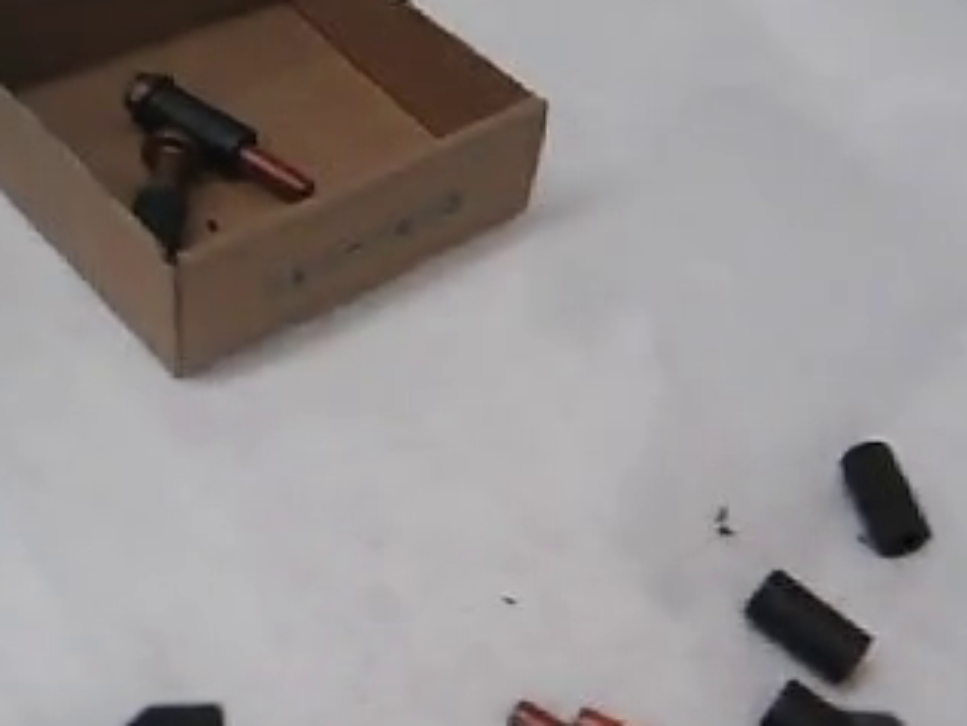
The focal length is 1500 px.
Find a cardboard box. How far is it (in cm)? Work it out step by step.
Pixel: (340, 263)
Edges: (13, 203), (411, 3)
Span in pixels = √((411 − 13)² + (203 − 3)²) = 445 px
Physical span ≈ 15.6 cm
Distance = focal length × physical span ÷ span in pixels = 1500 × 15.6 ÷ 445 = 52.6 cm
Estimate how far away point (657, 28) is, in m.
0.619
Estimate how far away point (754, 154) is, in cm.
57.7
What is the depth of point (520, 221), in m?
0.531
